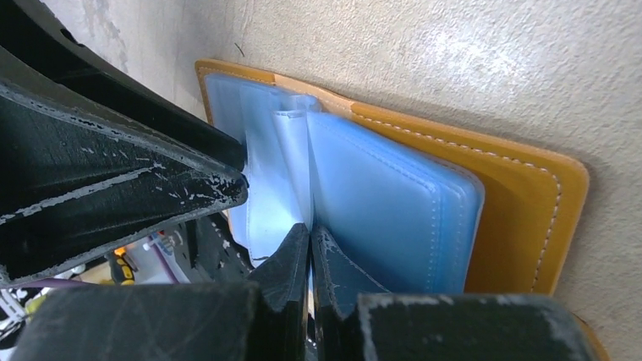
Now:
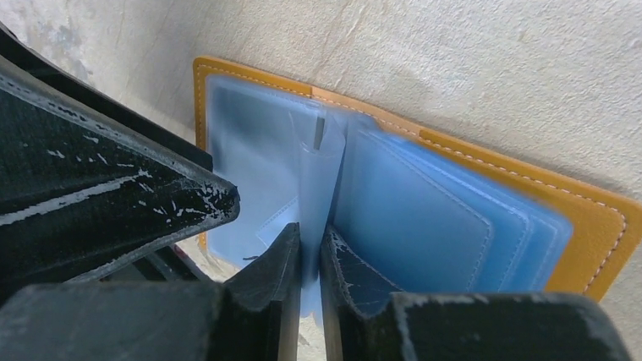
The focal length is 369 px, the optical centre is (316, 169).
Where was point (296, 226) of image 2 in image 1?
moved
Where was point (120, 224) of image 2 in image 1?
moved
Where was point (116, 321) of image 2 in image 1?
on the gripper
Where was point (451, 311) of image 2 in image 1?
on the gripper
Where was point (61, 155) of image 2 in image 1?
moved
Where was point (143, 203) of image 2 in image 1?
moved
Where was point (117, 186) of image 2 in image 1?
moved
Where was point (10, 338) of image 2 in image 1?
on the gripper
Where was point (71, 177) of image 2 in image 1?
moved
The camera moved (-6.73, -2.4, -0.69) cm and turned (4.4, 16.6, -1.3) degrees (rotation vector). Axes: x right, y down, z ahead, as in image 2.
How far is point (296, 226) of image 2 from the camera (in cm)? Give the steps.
Match in image 1: it moved, so can't triangulate
Estimated depth ≈ 13.4 cm
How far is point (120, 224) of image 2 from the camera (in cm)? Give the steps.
Match in image 1: it moved, so can't triangulate
Estimated depth ≈ 10.6 cm
